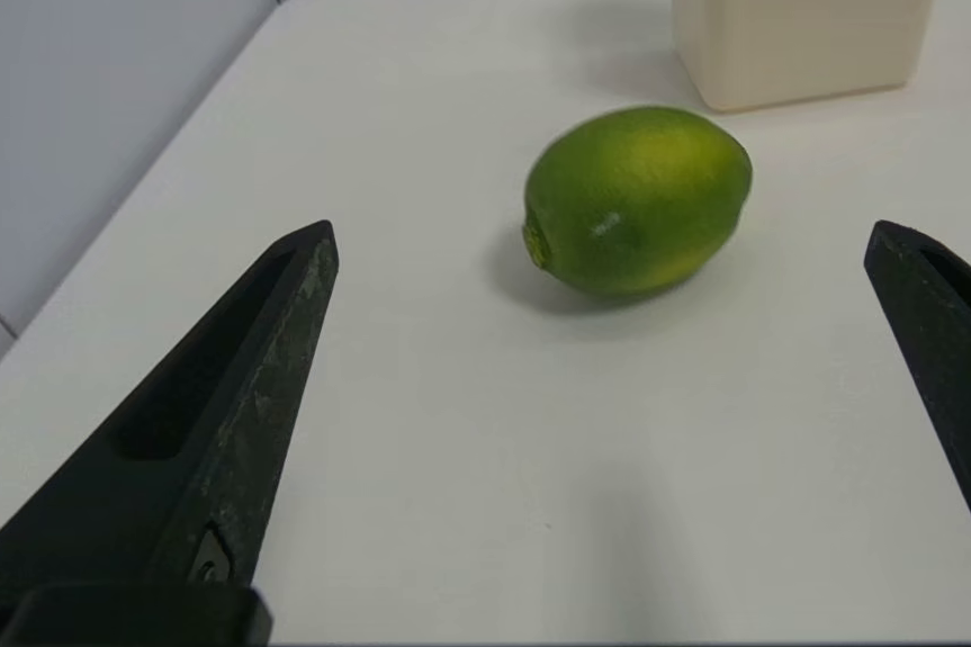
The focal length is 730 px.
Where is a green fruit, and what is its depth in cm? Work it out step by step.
Pixel: (639, 182)
Endpoints: (526, 201), (744, 201)
Apparent size = 744 - 526 = 218 px
Physical size ~ 8.1 cm
Depth = focal length * physical size / apparent size = 730 * 8.1 / 218 = 27.1 cm
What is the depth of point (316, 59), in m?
0.51
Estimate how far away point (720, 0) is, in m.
0.34
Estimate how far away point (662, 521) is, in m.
0.22
